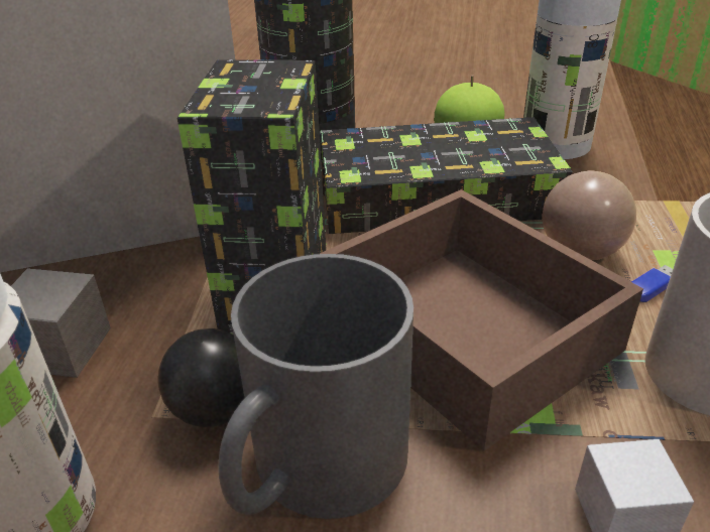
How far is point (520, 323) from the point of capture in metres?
0.468

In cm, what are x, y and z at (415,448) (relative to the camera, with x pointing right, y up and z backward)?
(3.4, -10.4, -38.9)

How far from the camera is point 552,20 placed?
59.8 cm

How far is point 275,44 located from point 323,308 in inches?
12.69

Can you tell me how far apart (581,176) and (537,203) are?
67 mm

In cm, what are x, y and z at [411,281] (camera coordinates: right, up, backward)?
(4.2, -1.2, -50.8)

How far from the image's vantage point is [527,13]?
3.385 ft

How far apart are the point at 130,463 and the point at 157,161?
23.6cm

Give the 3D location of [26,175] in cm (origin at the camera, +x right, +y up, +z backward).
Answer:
(-23.9, 6.6, -49.8)

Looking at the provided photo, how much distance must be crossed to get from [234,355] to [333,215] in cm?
20.3

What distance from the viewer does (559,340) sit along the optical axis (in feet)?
1.259

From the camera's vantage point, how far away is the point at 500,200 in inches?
22.11

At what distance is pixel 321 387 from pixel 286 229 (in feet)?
0.462

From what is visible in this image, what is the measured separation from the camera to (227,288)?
444 millimetres

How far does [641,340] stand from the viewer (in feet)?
1.499

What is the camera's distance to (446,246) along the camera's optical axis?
52.8 centimetres

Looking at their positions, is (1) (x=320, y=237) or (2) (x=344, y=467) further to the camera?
(1) (x=320, y=237)

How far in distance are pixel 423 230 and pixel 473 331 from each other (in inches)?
3.38

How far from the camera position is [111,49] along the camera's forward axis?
0.467m
